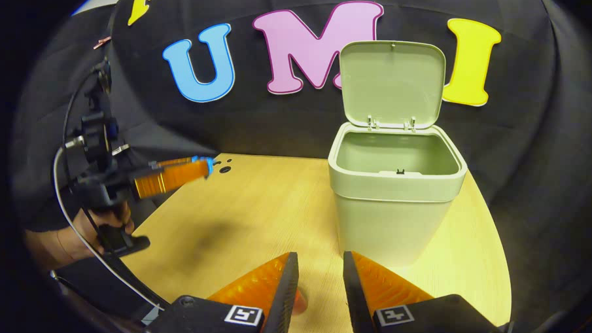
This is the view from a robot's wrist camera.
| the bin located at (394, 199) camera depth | 258 millimeters. |
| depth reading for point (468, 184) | 535 millimeters. |
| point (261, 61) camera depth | 559 millimeters. |
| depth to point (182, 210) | 645 millimeters. |
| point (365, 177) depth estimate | 255 millimeters. |
